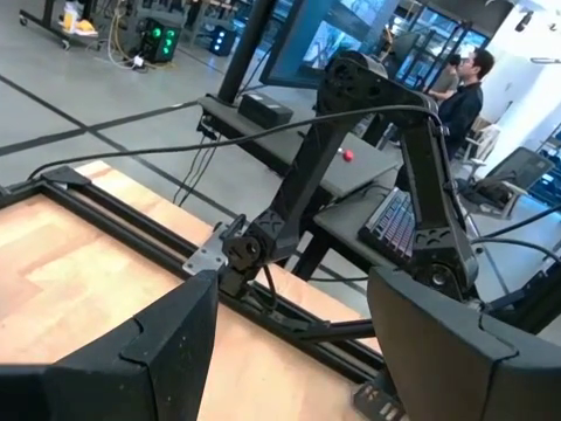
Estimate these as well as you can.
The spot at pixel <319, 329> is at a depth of 1.9ft.
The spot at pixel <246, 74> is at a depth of 3.2ft.
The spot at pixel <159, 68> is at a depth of 14.5ft.
